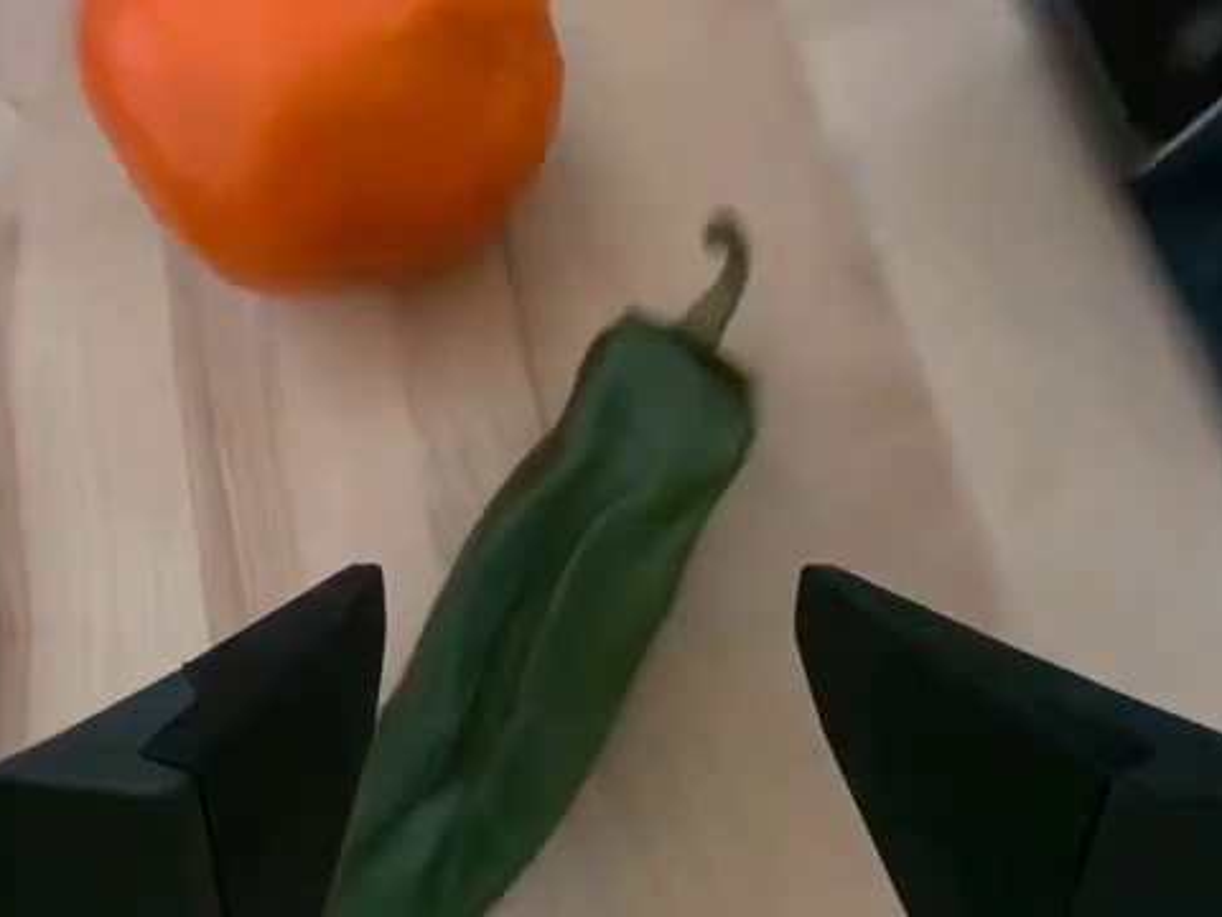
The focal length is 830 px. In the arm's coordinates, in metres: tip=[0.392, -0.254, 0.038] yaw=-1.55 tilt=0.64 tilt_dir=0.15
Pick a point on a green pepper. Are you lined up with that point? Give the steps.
Green pepper: pixel (556, 612)
Going straight down, the gripper lands at: (589, 621)
Error right in the picture ≈ -0.005 m
Error up in the picture ≈ 0.002 m
Picture right, in the arm's axes = (cos(yaw), sin(yaw)) = (cos(-1.55), sin(-1.55)) = (0.021, -1.000)
Picture up, in the arm's axes = (-sin(yaw), cos(yaw)) = (1.000, 0.021)
Move = error right × picture right + error up × picture up = -0.005 × (0.021, -1.000) + 0.002 × (1.000, 0.021) = (0.002, 0.005) m
Target = tip + move = (0.392, -0.254) + (0.002, 0.005) = (0.394, -0.249) m
Distance to move = √(0.002² + 0.005²) = 0.005 m
Lined up (within 0.02 m)? 0.005 < 0.02, so yes
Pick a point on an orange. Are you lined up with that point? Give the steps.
Orange: pixel (322, 128)
Going straight down, the gripper lands at: (589, 621)
Error right in the picture ≈ -0.035 m
Error up in the picture ≈ 0.066 m
Picture right, in the arm's axes = (cos(yaw), sin(yaw)) = (cos(-1.55), sin(-1.55)) = (0.021, -1.000)
Picture up, in the arm's axes = (-sin(yaw), cos(yaw)) = (1.000, 0.021)
Move = error right × picture right + error up × picture up = -0.035 × (0.021, -1.000) + 0.066 × (1.000, 0.021) = (0.065, 0.036) m
Target = tip + move = (0.392, -0.254) + (0.065, 0.036) = (0.457, -0.218) m
Distance to move = √(0.065² + 0.036²) = 0.074 m
Lined up (within 0.02 m)? 0.074 ≥ 0.02, so no
